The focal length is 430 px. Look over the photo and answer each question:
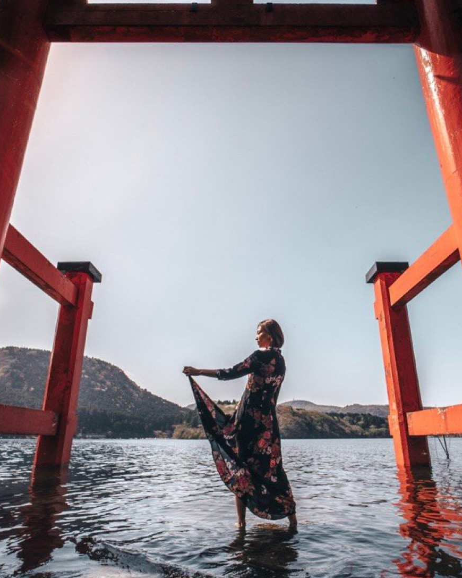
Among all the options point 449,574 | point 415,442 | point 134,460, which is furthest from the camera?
point 134,460

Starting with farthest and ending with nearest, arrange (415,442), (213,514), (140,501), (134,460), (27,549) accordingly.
(134,460), (415,442), (140,501), (213,514), (27,549)

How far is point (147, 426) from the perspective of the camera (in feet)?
232

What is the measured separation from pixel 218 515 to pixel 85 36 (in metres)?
6.78

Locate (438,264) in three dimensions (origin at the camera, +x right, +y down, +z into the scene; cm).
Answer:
(303, -37, 626)

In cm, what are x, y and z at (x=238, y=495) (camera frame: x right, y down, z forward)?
(7, 175, 378)

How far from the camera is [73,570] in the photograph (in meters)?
2.57

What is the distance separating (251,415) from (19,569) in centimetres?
203

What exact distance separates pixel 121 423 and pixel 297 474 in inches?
2356

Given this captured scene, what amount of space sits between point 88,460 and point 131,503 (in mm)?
9901

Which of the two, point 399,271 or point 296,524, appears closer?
point 296,524

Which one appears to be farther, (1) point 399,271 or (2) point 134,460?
(2) point 134,460

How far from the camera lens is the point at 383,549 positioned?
307 cm

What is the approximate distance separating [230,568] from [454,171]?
4.78 m

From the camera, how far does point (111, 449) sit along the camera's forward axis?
85.6 feet

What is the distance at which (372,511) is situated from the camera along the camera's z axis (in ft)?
15.1

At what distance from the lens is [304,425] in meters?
68.5

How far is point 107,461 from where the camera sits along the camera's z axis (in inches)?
542

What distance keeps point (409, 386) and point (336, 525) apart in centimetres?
455

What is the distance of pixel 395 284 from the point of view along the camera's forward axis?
7.98 meters

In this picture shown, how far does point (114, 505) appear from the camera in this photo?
5.00 m

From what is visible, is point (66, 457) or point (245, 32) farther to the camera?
point (66, 457)

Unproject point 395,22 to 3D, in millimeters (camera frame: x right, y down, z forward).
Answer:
(2459, -3987, 6226)
